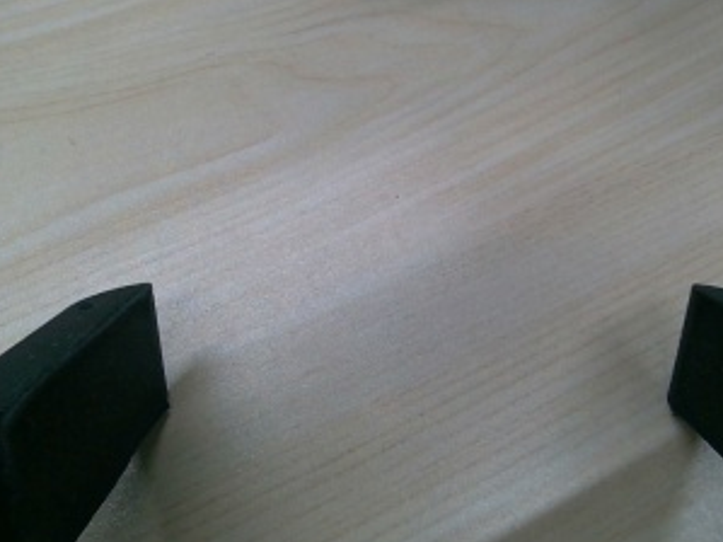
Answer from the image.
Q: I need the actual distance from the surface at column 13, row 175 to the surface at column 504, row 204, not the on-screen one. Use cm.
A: 11.2
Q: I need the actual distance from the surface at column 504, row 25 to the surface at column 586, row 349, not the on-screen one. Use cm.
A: 9.5
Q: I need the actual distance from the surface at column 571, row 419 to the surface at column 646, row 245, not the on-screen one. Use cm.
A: 4.4
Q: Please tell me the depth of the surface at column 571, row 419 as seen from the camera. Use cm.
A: 9.6
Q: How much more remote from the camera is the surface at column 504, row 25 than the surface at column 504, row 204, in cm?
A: 2.9
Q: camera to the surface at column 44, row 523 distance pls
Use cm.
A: 6.1
